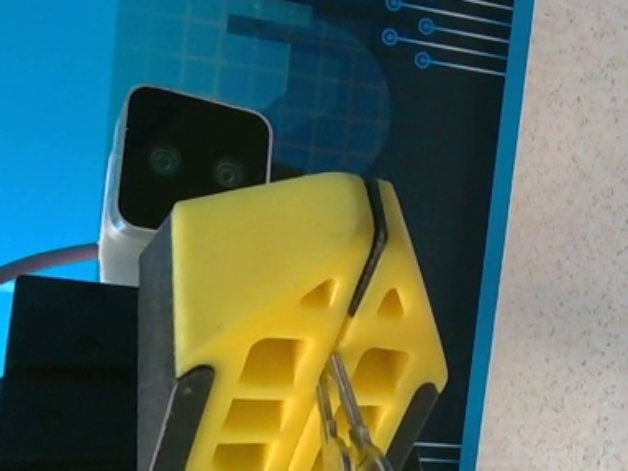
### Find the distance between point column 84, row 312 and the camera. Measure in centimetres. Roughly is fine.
approximately 16 cm

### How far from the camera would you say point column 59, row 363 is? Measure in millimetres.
approximately 150 mm

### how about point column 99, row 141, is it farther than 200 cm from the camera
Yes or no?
no

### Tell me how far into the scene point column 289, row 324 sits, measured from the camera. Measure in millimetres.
approximately 103 mm

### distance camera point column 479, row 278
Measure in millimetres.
approximately 722 mm

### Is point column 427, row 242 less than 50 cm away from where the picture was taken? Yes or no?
no

